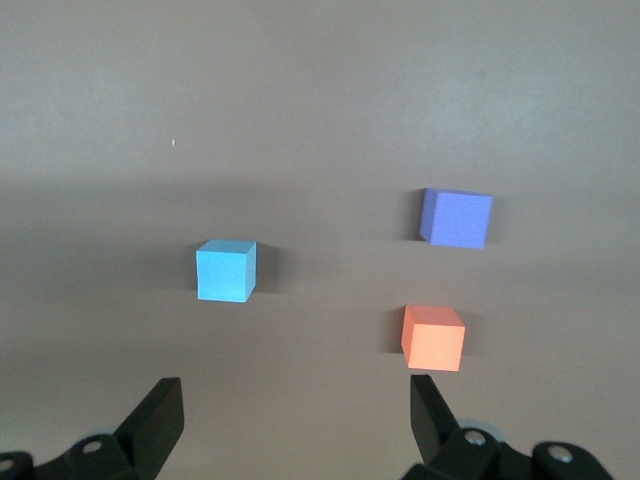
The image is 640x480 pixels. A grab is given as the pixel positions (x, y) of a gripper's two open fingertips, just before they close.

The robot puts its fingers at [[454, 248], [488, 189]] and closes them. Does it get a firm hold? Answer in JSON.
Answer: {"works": true}

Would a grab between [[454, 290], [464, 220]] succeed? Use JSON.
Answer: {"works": false, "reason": "finger_hits_object"}

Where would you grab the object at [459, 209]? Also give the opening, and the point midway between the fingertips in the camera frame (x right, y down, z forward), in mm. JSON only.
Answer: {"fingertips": [[419, 237], [484, 192]], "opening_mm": 90, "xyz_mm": [152, -31, 456]}

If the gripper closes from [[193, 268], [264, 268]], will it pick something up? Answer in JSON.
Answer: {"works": true}

